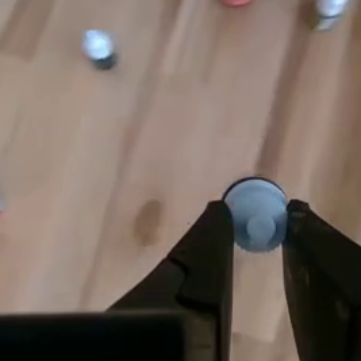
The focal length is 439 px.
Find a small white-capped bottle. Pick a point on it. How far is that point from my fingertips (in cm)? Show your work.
Where the fingertips would meet: pixel (258, 219), depth: about 10.9 cm
Small white-capped bottle: pixel (253, 215), depth: about 10.1 cm
Forward = object depth - fingertip depth = 10.1 - 10.9 = -0.8 cm
Right of the fingertips: about -0.2 cm
Down from the fingertips: about -0.2 cm
Distance = sqrt(forward^2 + right^2 + down^2) = sqrt((-0.8)^2 + (-0.2)^2 + (-0.2)^2) = 0.8 cm
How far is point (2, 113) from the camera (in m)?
0.322
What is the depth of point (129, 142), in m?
0.324
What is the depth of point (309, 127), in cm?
33.3
